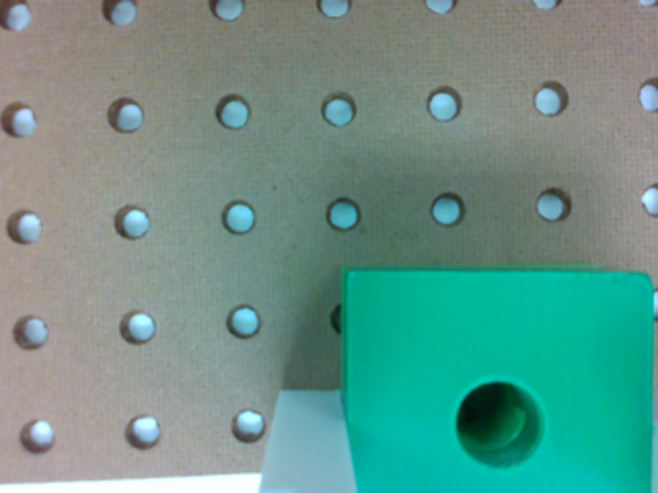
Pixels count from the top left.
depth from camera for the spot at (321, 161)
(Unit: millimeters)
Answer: Roughly 148 millimeters from the viewpoint.
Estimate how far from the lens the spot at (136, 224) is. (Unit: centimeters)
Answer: Around 15 centimeters.
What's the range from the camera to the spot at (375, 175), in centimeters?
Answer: That's 15 centimeters.
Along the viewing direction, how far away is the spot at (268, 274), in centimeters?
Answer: About 15 centimeters.
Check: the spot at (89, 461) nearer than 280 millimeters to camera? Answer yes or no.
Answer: Yes
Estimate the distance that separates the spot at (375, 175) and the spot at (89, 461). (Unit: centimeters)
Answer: I get 9 centimeters.
